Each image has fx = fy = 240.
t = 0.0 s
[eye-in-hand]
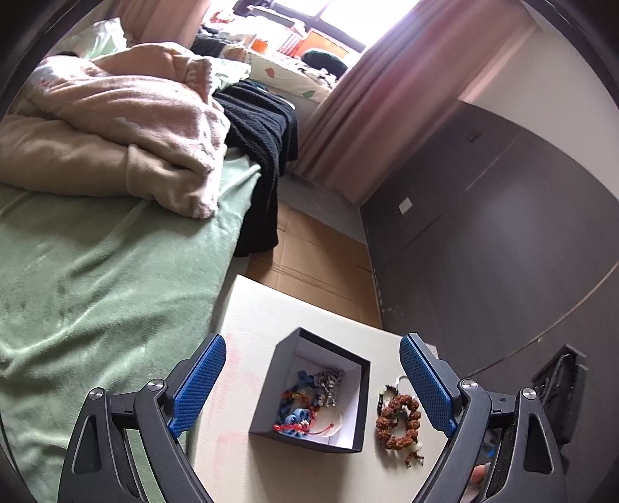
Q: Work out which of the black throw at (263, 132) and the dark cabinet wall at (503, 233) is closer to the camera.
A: the black throw
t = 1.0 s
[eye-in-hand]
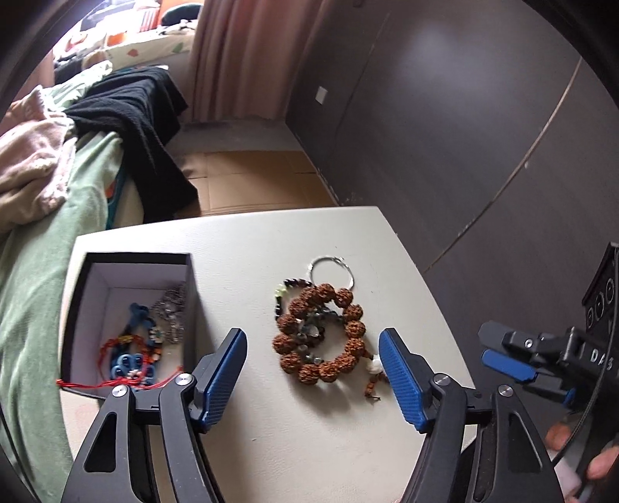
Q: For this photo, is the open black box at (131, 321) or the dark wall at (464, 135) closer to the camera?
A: the open black box
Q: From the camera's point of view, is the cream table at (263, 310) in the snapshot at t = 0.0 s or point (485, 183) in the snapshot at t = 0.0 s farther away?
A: point (485, 183) in the snapshot at t = 0.0 s
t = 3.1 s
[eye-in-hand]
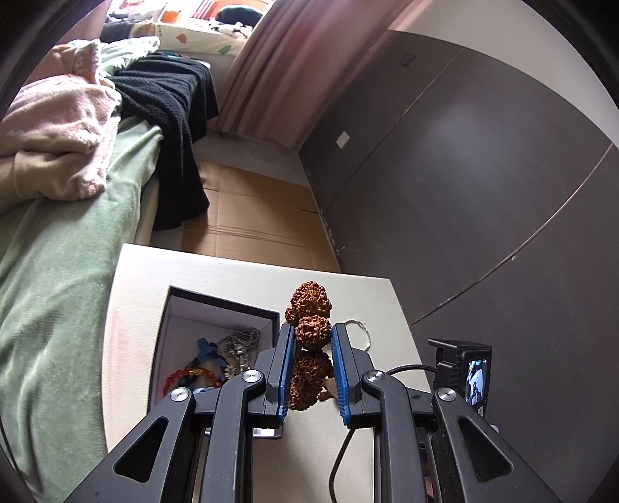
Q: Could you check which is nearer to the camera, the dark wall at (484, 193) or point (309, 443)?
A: point (309, 443)
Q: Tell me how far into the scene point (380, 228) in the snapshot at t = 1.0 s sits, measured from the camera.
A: roughly 33 centimeters
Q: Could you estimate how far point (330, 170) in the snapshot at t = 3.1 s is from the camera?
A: roughly 124 centimeters
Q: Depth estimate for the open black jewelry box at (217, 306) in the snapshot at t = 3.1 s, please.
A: roughly 20 centimeters
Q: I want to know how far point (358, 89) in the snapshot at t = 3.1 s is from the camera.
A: roughly 108 centimeters
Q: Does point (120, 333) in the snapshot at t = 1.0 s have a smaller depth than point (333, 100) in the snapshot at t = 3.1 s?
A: yes
